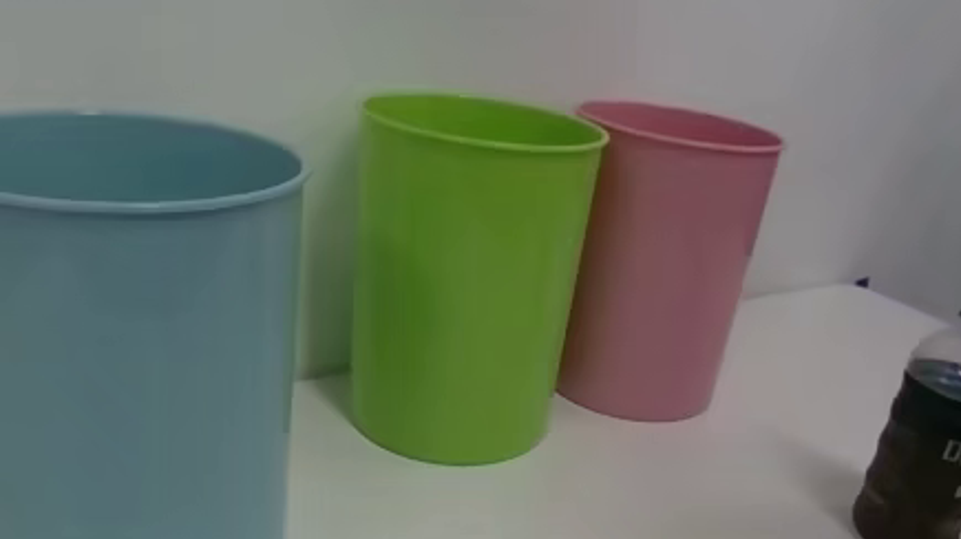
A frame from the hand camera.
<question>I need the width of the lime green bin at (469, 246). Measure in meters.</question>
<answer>0.137</answer>
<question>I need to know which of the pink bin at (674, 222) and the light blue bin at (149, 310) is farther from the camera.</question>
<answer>pink bin</answer>
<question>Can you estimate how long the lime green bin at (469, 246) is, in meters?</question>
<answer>0.251</answer>
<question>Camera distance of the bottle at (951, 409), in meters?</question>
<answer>0.480</answer>
